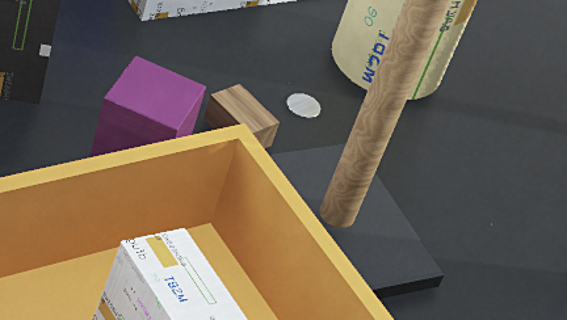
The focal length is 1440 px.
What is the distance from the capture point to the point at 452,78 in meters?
1.059

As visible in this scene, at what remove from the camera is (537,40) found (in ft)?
3.692

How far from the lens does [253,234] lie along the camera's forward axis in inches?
33.06

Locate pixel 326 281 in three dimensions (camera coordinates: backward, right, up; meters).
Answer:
(-0.788, 0.023, -0.066)

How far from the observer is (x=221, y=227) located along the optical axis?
87.0 cm

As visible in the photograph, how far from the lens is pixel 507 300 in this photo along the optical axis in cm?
90.4

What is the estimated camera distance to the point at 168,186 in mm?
829

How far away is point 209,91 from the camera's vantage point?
38.37 inches

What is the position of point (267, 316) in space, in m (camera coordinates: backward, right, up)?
(-0.836, -0.010, -0.091)

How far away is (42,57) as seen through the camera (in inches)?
35.13

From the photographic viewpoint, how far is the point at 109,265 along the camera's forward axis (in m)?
0.832
